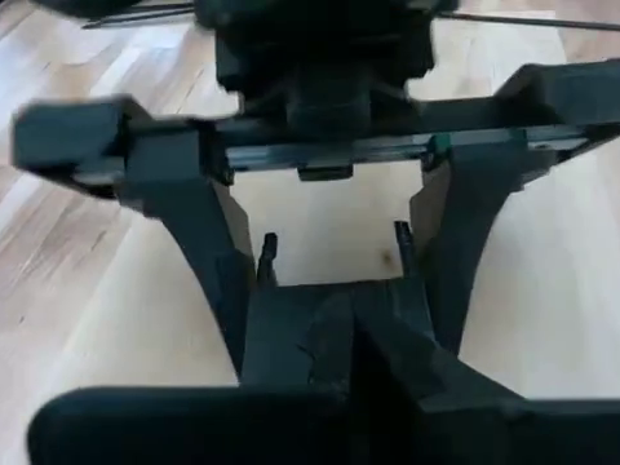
Let me know whether the surface at [54, 56] is farther from the camera than 10 in.
a. Yes
b. No
Answer:
a.
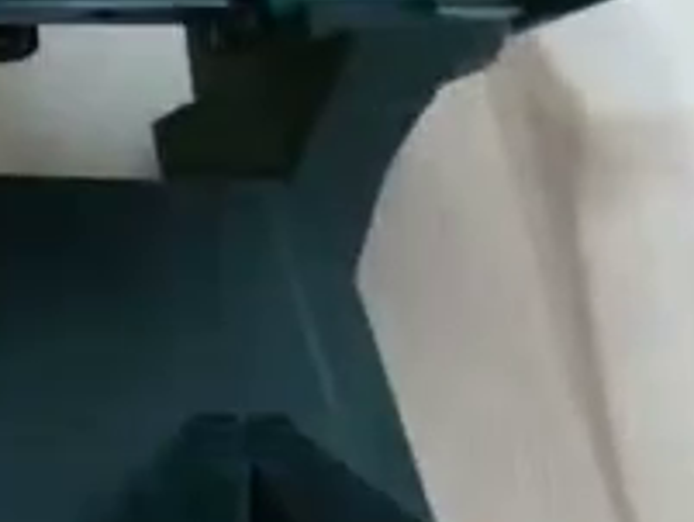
Let me know whether the surface at [333, 323] is farther from the camera than 4 in.
a. Yes
b. No
Answer:
a.
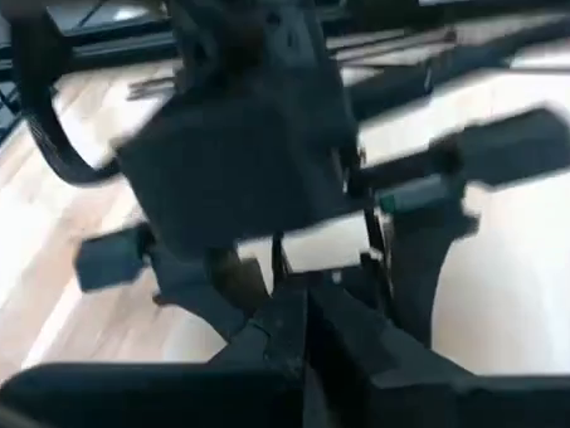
Let me know whether the surface at [451, 272] is farther from the camera than 10 in.
a. No
b. Yes
Answer:
a.
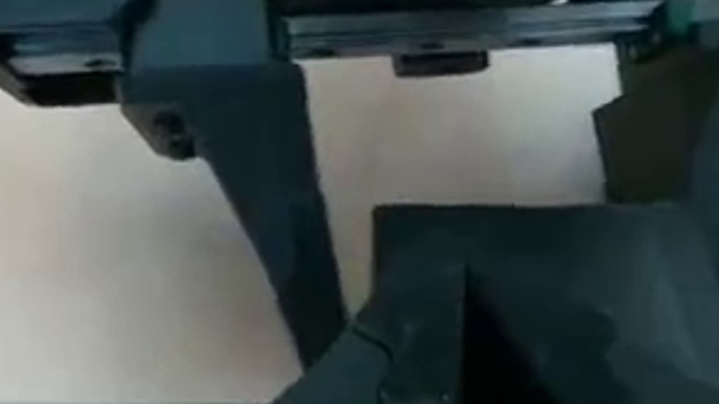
Let me know whether the surface at [439, 353] is farther from the camera than 2 in.
a. Yes
b. No
Answer:
a.
